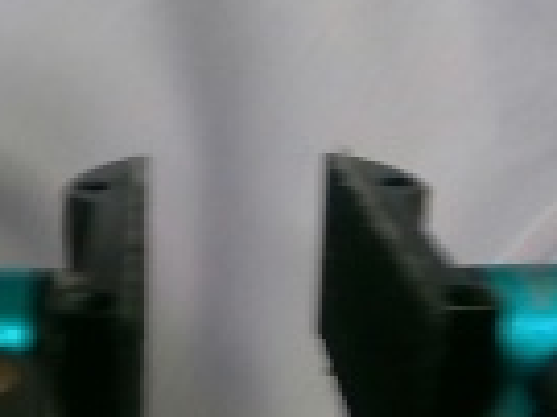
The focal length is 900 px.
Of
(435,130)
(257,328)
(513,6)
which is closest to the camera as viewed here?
(257,328)

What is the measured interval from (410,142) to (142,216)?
111mm

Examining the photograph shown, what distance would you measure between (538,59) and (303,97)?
5.4cm

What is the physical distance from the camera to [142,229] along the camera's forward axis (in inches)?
3.68

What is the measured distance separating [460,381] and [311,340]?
92 millimetres

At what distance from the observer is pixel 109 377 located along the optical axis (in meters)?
0.08

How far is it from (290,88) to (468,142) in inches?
1.56

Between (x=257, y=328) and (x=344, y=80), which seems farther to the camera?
(x=344, y=80)

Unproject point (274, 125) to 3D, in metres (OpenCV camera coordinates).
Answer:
(-0.002, -0.018, 0.197)

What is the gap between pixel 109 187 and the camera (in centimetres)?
9.9

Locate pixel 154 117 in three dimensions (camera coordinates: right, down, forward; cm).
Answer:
(-2.8, -2.0, 19.7)

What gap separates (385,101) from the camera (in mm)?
203

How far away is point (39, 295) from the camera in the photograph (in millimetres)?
78

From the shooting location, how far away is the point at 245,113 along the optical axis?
0.20 meters

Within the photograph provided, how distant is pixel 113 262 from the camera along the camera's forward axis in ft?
0.27

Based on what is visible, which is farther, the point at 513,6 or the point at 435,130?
the point at 513,6

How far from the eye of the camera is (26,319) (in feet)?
0.25

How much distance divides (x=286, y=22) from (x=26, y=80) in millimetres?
63

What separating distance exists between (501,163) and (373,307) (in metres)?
0.11

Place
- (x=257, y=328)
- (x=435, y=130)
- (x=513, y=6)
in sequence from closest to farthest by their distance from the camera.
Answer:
(x=257, y=328) → (x=435, y=130) → (x=513, y=6)

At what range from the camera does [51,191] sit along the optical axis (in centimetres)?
18.3

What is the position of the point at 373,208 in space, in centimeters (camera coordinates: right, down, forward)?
(0.9, 0.0, 9.6)
